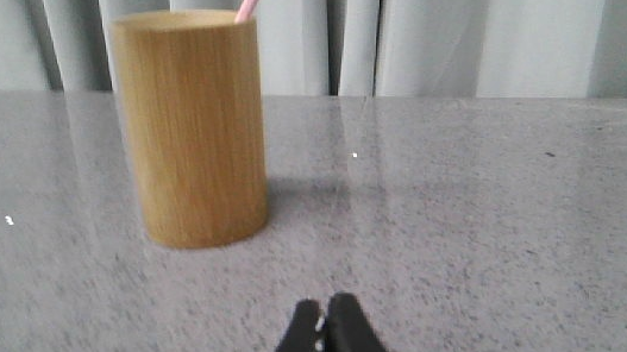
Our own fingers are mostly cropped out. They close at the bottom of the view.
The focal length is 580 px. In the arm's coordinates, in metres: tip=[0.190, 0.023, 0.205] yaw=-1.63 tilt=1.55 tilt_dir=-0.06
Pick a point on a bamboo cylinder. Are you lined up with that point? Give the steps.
Bamboo cylinder: at (187, 63)
Spot straight below the gripper: below the picture
Error right in the picture ~ -0.074 m
Error up in the picture ~ 0.212 m
Picture right, in the arm's axes = (cos(yaw), sin(yaw)) = (cos(-1.63), sin(-1.63)) = (-0.059, -0.998)
Picture up, in the arm's axes = (-sin(yaw), cos(yaw)) = (0.998, -0.059)
Move = error right * picture right + error up * picture up = -0.074 * (-0.059, -0.998) + 0.212 * (0.998, -0.059) = (0.216, 0.061) m
Goal = tip + move = (0.190, 0.023) + (0.216, 0.061) = (0.406, 0.084) m
Length of the move = sqrt(0.216**2 + 0.061**2) = 0.224 m
Lined up (within 0.02 m)? 0.224 >= 0.02, so no
